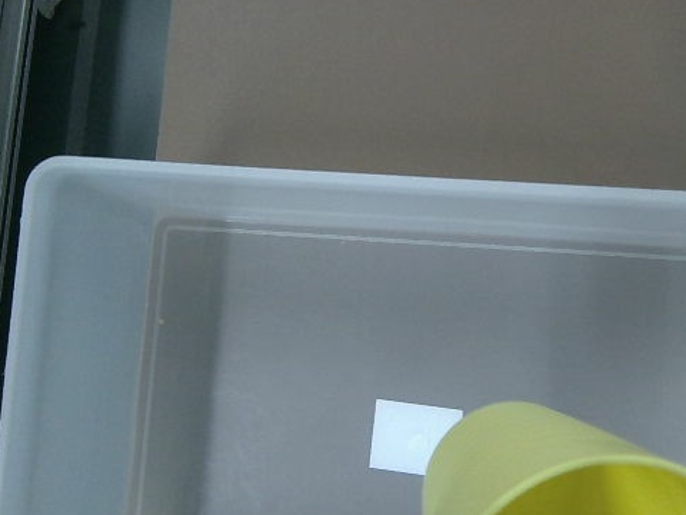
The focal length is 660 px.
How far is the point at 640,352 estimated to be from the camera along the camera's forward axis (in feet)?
1.09

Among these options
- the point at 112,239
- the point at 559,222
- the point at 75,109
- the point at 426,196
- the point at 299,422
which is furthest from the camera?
the point at 75,109

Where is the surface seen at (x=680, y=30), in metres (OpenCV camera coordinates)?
(0.181, -0.122, 0.342)

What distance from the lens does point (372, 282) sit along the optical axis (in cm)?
35.6

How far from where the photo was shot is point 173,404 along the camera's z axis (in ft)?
1.20

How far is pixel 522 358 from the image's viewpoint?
34.2 centimetres

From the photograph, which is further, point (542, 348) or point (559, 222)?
point (542, 348)

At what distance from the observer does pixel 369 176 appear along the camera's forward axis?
25.7 cm

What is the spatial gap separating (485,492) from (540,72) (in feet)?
0.81

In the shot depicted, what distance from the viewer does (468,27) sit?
1.174 ft

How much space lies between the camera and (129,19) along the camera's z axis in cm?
130.1

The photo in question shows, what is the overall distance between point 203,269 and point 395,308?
0.11m

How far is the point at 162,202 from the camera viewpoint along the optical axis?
336 millimetres

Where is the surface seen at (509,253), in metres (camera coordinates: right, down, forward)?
(0.088, -0.002, 0.346)

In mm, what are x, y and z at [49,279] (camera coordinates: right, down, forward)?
(-124, 9, 290)

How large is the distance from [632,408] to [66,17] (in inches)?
51.71

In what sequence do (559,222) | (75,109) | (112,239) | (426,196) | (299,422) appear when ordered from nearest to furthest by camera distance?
(426,196)
(559,222)
(112,239)
(299,422)
(75,109)

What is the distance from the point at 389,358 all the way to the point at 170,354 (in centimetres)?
11.8

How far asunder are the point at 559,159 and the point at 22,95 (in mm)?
1149

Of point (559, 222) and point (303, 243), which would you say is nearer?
point (559, 222)

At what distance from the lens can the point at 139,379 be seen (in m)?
0.37

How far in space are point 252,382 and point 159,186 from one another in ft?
0.40

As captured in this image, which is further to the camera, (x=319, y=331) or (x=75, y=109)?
(x=75, y=109)
